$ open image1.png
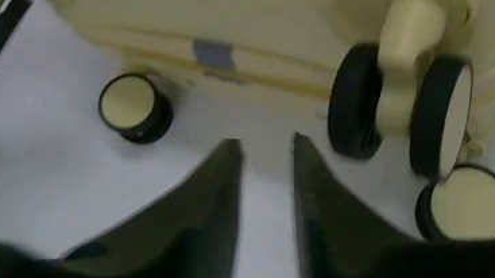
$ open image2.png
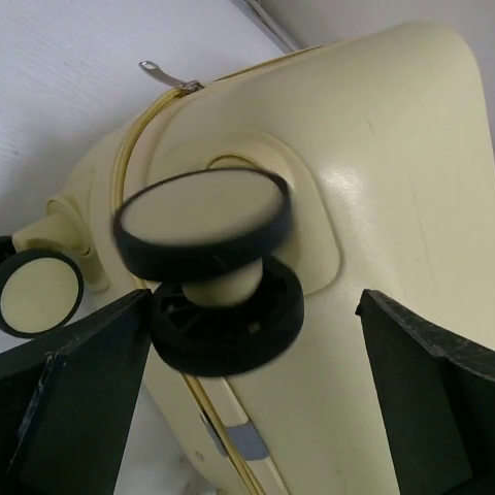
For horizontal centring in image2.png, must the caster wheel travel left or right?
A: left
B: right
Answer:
B
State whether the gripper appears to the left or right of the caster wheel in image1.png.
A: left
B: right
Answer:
A
